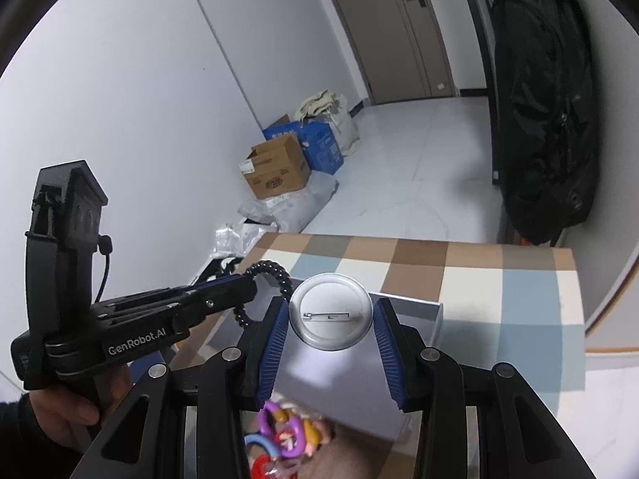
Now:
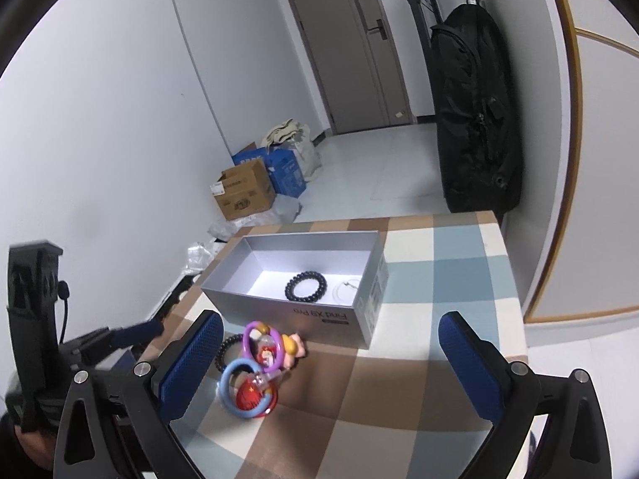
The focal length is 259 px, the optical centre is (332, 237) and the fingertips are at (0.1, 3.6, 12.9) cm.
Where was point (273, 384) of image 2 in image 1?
[290, 470]
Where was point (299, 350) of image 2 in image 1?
[323, 439]
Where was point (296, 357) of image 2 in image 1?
[320, 443]
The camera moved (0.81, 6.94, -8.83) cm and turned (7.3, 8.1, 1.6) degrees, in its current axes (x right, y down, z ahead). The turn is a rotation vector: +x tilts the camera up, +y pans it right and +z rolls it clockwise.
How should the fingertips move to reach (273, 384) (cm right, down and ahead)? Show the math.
Same point in image 1: (290, 470)
Lens distortion: too large to triangulate
Estimated depth ≈ 20.1 cm
Right of the camera ≈ -5.3 cm
Down from the camera ≈ 13.2 cm
From the fingertips = (right, down, depth) − fingertips = (-5.3, 13.2, 20.1) − (0.1, 3.6, 12.9) = (-5.4, 9.6, 7.2) cm
Between the fingers? no
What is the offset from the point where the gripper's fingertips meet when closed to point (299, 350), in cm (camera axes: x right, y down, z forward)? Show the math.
Same point in image 1: (323, 439)
Lens distortion: too large to triangulate
Estimated depth ≈ 22.0 cm
Right of the camera ≈ -3.0 cm
Down from the camera ≈ 10.3 cm
From the fingertips = (right, down, depth) − fingertips = (-3.0, 10.3, 22.0) − (0.1, 3.6, 12.9) = (-3.1, 6.7, 9.1) cm
Between the fingers? no
